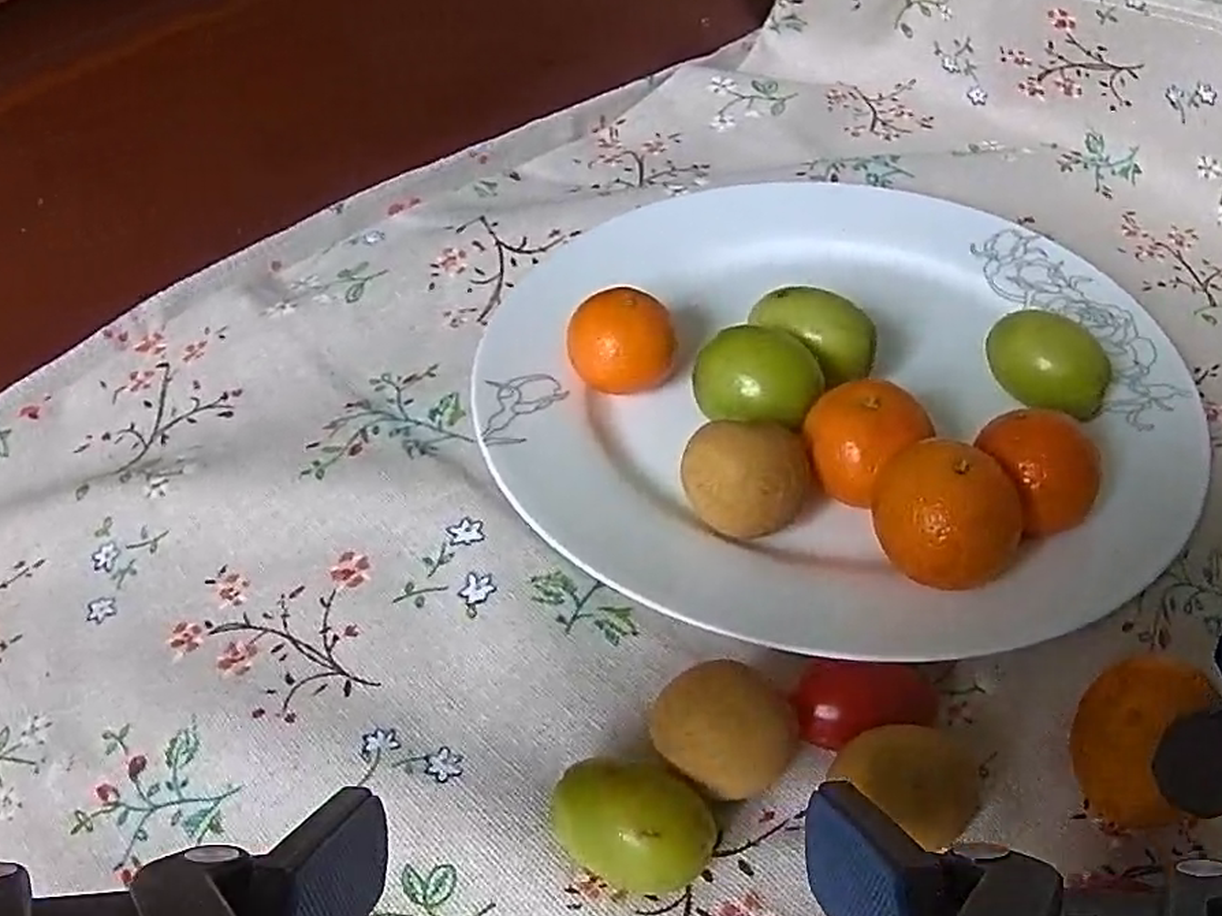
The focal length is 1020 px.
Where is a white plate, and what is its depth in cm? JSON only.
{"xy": [593, 470], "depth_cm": 25.0}
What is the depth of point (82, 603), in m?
0.252
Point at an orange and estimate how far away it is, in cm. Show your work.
Location: (942, 513)
Endpoints: (947, 439), (947, 588)
Apparent span = 588 - 439 = 149 px
Real span: about 3.2 cm
Depth = focal length * real span / apparent span = 1020 * 3.2 / 149 = 21.9 cm
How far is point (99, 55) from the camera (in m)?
0.258
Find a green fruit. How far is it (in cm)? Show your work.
Location: (639, 827)
Endpoints: (551, 816), (715, 838)
Apparent span = sqrt((715 - 551)^2 + (838 - 816)^2) = 165 px
Real span: about 3.0 cm
Depth = focal length * real span / apparent span = 1020 * 3.0 / 165 = 18.5 cm
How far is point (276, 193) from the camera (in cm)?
33.3
